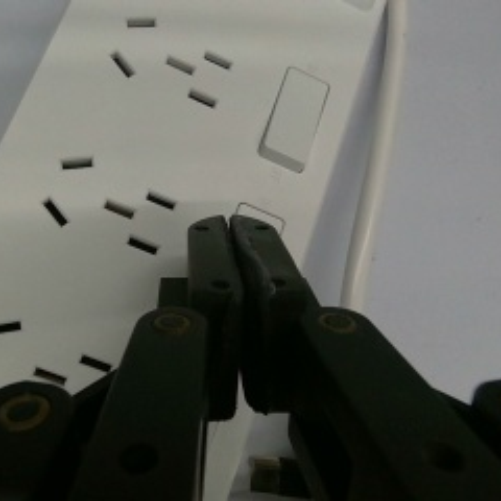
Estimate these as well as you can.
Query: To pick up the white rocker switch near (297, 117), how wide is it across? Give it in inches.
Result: 0.5 in.
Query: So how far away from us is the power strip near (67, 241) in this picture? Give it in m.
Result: 0.112 m.
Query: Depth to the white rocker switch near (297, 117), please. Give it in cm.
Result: 12.8 cm.
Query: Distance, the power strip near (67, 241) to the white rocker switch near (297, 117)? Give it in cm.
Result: 7.2 cm.
